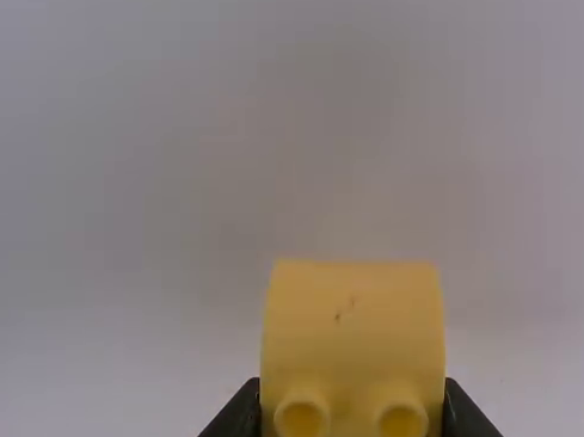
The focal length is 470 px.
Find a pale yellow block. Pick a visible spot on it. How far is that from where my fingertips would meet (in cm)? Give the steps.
Where the fingertips would meet: at (345, 405), depth ≈ 9.5 cm
Pale yellow block: at (352, 345), depth ≈ 8.3 cm
Forward = object depth - fingertip depth = 8.3 - 9.5 = -1.2 cm
Right of the fingertips ≈ 0.1 cm
Down from the fingertips ≈ -1.5 cm
Total distance = √(forward² + right² + down²) = √((-1.2)² + 0.1² + (-1.5)²) = 1.9 cm
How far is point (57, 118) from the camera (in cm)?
11.4
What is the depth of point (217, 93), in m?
0.114
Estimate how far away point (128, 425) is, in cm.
14.2
